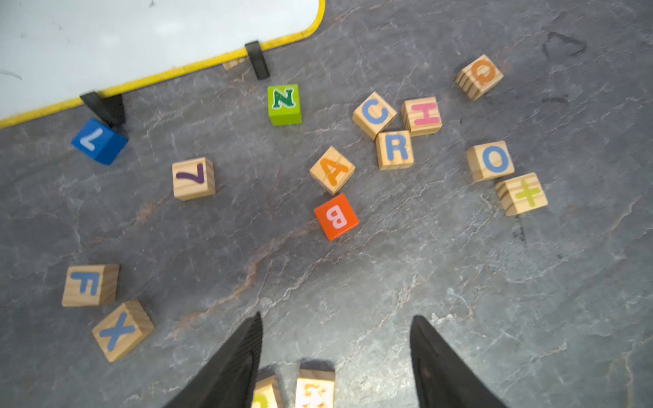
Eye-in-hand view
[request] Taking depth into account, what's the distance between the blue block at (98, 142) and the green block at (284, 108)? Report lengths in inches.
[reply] 6.8 inches
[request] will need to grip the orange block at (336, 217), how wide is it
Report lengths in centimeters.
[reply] 3.0 centimeters
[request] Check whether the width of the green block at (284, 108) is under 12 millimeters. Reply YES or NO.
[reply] NO
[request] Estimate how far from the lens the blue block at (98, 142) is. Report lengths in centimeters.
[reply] 20.9 centimeters
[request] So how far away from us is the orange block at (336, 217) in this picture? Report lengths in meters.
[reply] 0.196 meters
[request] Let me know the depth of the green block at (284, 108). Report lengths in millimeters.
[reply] 211 millimeters
